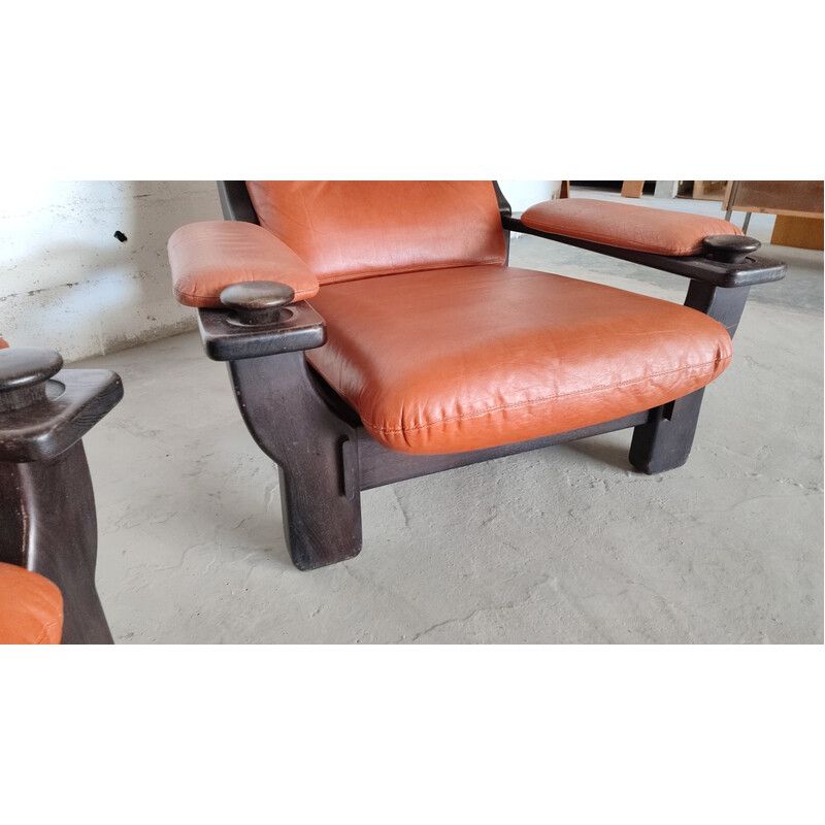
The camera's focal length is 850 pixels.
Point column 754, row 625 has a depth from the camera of 1.31 meters.
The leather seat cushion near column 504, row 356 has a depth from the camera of 1.25 meters.
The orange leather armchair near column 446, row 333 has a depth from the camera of 1.31 meters.
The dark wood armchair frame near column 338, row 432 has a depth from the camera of 1.32 meters.
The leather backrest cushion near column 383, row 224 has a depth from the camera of 1.77 meters.
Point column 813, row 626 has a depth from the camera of 1.31 meters.
